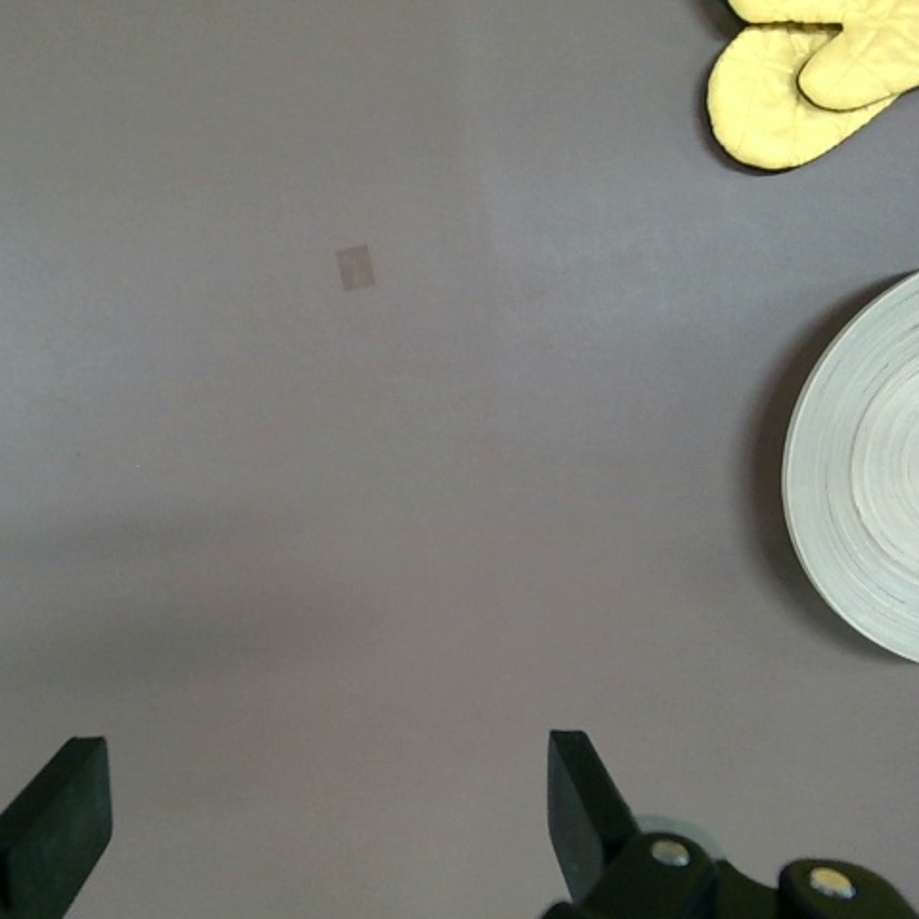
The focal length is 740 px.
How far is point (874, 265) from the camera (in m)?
0.532
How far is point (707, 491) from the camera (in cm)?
55.5
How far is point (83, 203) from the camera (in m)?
0.540
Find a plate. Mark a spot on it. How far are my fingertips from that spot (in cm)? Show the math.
Where the fingertips would meet: pixel (332, 748), depth ≈ 16.4 cm
Plate: pixel (885, 439), depth ≈ 52.9 cm
Ahead = object depth − fingertip depth = 52.9 − 16.4 = 36.5 cm
Right of the fingertips ≈ 37.5 cm
Down from the fingertips ≈ -8.3 cm
Total distance = √(ahead² + right² + down²) = √(36.5² + 37.5² + (-8.3)²) = 53.0 cm
